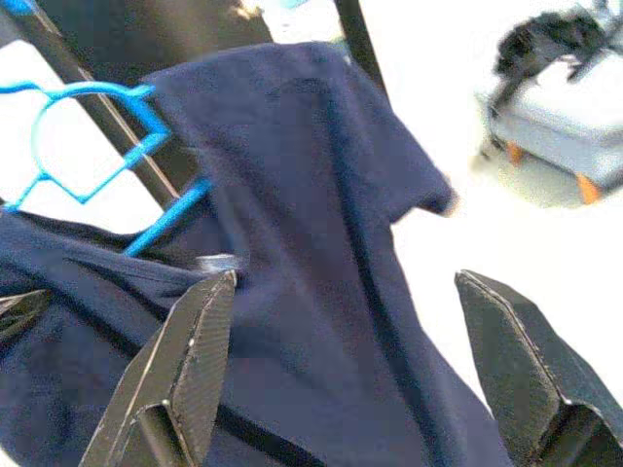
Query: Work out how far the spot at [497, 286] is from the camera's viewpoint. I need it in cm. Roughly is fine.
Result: 10cm
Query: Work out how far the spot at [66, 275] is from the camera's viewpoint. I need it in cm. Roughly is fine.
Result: 18cm
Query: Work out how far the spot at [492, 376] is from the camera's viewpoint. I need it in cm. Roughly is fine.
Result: 9cm
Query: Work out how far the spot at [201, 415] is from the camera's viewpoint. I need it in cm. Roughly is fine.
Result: 8cm
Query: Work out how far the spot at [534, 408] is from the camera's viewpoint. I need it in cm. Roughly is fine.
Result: 7cm
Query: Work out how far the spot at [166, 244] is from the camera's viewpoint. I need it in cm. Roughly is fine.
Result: 22cm
